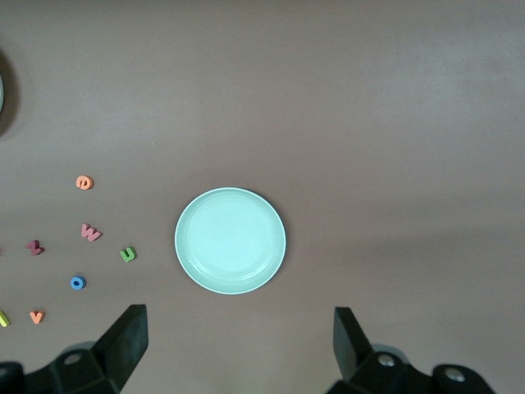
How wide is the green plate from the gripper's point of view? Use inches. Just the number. 7.9
